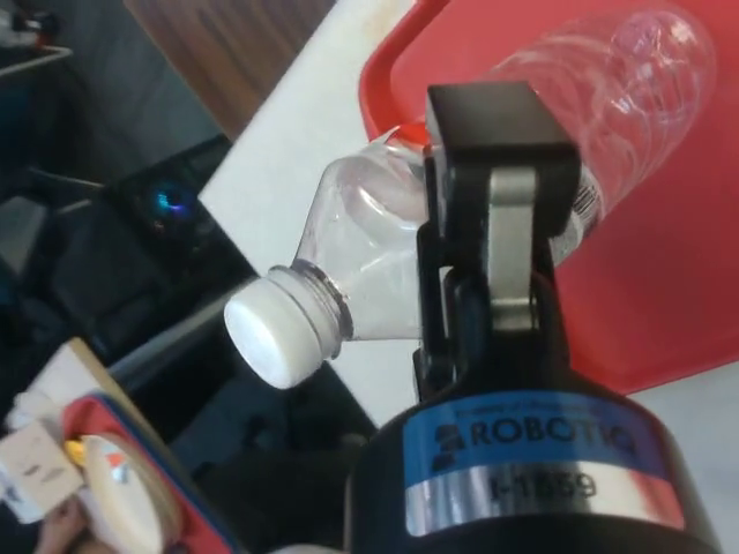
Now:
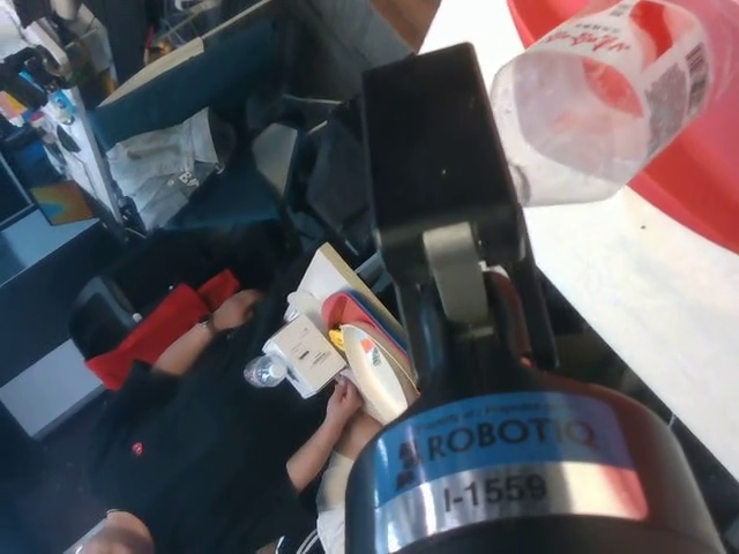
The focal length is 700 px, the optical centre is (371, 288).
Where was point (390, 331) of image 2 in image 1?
[148, 445]
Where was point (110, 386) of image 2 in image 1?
out of view
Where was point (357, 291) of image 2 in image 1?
[110, 395]
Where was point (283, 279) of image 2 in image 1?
[7, 377]
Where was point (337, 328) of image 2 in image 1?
[78, 439]
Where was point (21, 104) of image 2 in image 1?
out of view
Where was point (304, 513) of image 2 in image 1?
out of view
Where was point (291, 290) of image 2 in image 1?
[19, 390]
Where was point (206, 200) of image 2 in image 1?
out of view
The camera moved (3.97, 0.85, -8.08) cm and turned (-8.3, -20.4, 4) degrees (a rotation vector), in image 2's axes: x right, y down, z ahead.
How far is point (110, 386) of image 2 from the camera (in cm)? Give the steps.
Match in image 1: out of view, so can't triangulate
Depth by eye ≈ 228.6 cm
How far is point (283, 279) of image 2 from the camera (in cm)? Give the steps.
Match in image 1: (7, 377)
Lens distortion: small
Without the rotation = (7, 377) rotated by (8.3, 20.4, -4) degrees = (289, 284)
Disparity in x = 289 - 283 = 6 px, too small to triangulate
Depth by eye ≈ 180.0 cm
